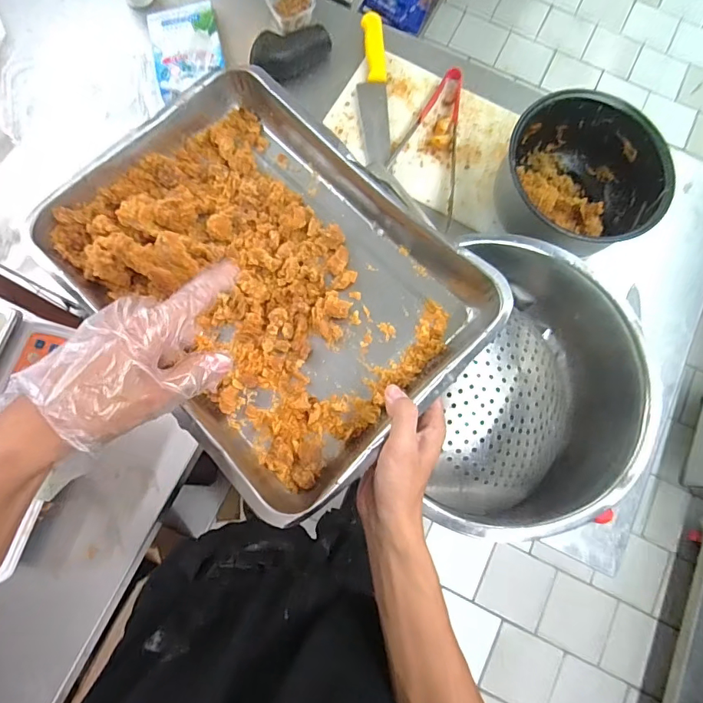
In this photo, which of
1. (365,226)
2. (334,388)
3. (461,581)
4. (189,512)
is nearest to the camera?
(334,388)

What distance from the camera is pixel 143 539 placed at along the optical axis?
0.62 metres

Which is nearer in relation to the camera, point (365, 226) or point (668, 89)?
point (365, 226)

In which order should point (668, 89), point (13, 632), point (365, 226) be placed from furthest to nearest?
point (668, 89)
point (13, 632)
point (365, 226)

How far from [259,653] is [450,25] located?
93.57 inches

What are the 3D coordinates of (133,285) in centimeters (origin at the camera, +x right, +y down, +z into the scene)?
(-21.5, -6.5, 45.0)

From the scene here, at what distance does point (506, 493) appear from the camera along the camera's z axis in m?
0.54

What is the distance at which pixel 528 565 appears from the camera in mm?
1409

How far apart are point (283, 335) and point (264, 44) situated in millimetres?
605

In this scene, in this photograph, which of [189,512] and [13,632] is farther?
[189,512]

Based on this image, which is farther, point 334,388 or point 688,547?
point 688,547

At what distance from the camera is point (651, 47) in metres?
2.15

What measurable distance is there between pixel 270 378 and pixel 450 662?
0.28 metres

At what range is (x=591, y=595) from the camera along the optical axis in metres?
1.39

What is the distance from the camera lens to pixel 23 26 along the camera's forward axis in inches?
32.22

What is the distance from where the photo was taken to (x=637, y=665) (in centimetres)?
134.1

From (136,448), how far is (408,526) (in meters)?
0.44

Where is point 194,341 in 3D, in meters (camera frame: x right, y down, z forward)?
(-0.118, -0.008, 0.343)

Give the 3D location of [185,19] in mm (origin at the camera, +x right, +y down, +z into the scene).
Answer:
(-295, -589, 812)

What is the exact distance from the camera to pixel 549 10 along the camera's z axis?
2.09 m

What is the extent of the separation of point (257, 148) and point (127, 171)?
0.13m

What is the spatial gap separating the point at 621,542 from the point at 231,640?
0.56 metres

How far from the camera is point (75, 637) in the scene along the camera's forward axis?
0.59 m
